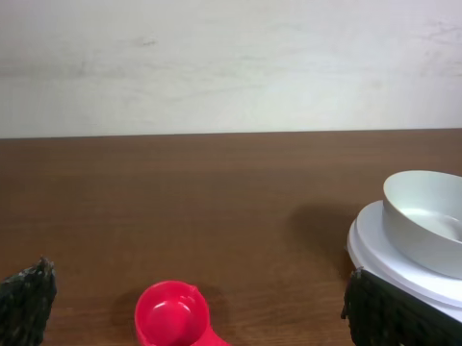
Q1. To set a sponge in the same half of the image as the round white bowl @ (448,214), should the robot put it in the right or left half?
A1. right

Q2. If a printed copy of the photo were rotated by 180 degrees twice, where would the round white bowl @ (448,214) be, right or left?
A2. right

